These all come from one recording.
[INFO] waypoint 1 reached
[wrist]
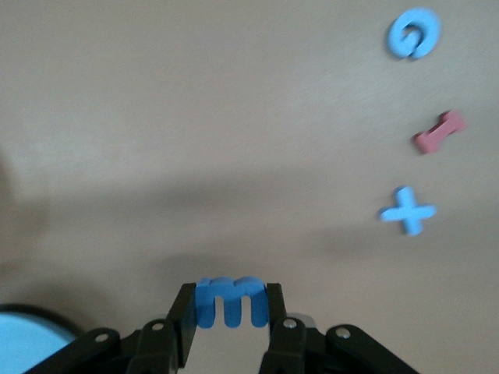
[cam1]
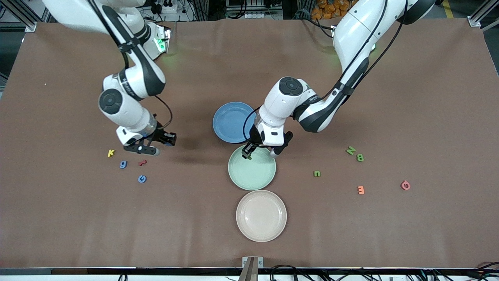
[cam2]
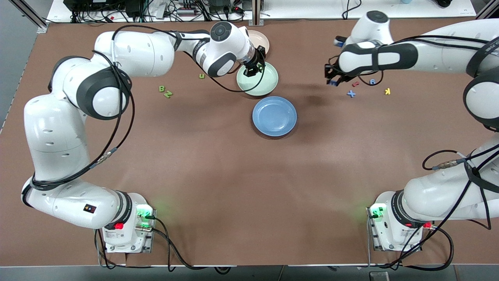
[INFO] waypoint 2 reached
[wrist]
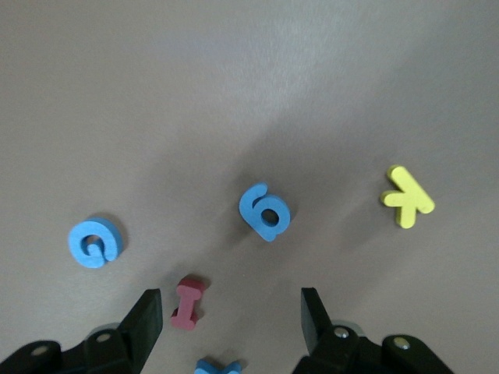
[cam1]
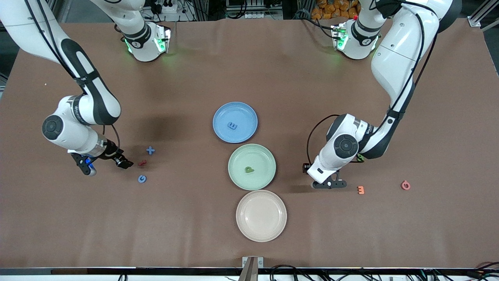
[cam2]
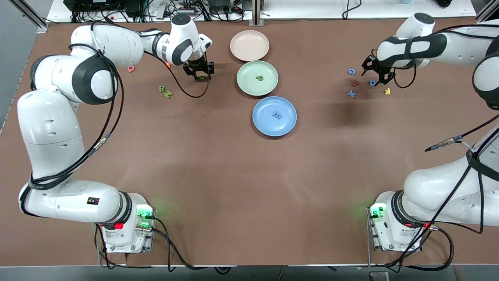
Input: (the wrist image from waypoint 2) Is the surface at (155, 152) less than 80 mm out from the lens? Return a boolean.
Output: False
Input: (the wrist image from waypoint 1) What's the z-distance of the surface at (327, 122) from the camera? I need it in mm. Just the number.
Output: 232
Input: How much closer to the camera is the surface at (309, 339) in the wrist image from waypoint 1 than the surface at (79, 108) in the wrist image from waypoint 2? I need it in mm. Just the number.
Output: 67
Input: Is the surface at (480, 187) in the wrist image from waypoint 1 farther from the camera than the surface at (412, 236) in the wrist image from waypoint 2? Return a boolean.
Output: True
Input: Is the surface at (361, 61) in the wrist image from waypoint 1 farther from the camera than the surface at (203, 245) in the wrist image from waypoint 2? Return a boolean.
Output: True
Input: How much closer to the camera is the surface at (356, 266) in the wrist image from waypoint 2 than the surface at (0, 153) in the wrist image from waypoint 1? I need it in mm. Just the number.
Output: 75
